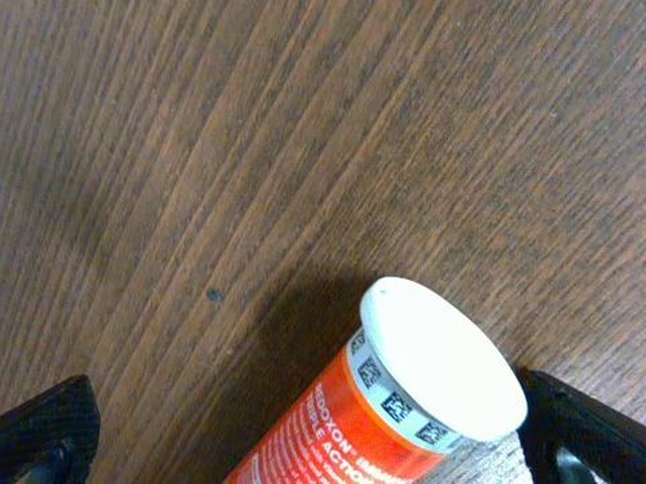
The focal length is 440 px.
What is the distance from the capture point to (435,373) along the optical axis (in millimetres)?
72

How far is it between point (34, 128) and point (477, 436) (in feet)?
0.416

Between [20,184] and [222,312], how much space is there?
0.068 metres

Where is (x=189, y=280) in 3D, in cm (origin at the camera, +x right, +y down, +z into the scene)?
(-3.6, 1.0, 11.6)

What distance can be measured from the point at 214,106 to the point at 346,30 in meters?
0.034

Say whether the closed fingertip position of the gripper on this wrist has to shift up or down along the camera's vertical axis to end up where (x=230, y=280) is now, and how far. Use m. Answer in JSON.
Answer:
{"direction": "up", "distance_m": 0.024}

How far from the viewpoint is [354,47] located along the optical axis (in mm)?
90

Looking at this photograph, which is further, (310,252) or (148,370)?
(148,370)

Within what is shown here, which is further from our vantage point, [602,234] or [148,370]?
[148,370]

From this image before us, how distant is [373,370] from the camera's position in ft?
0.247

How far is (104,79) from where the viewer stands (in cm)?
10.5

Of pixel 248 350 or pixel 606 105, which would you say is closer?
pixel 606 105

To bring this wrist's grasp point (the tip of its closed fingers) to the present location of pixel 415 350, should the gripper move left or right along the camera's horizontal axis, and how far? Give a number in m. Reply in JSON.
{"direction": "right", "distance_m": 0.019}

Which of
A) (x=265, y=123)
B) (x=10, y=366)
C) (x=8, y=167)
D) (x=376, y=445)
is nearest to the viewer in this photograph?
(x=376, y=445)

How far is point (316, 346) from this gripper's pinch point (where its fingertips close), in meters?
0.019

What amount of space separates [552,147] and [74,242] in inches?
4.81

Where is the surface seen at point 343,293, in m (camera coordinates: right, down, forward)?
(0.005, 0.013, 0.106)

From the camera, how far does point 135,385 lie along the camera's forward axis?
13.1 centimetres

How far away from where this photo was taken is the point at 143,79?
0.338ft

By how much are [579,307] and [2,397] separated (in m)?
0.180

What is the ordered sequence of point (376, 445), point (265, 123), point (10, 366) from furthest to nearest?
point (10, 366) → point (265, 123) → point (376, 445)

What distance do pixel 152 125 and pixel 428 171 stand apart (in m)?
0.067

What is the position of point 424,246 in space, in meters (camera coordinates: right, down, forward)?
(0.023, 0.001, 0.099)

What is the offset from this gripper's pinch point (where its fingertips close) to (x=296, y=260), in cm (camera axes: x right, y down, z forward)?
(-0.3, -3.0, 1.2)

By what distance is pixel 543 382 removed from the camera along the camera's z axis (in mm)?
88

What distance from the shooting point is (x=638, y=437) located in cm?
6.6

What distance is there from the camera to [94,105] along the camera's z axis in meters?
0.108
